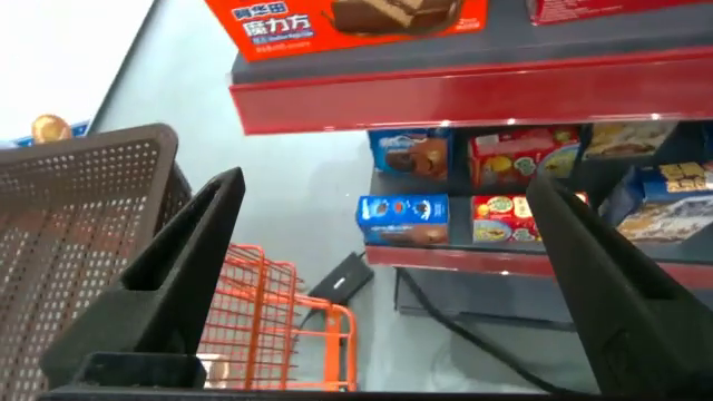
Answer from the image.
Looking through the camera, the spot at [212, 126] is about one hundred forty-four centimetres away.
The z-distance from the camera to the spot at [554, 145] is fifty-one centimetres.
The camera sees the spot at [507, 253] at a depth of fifty-five centimetres.
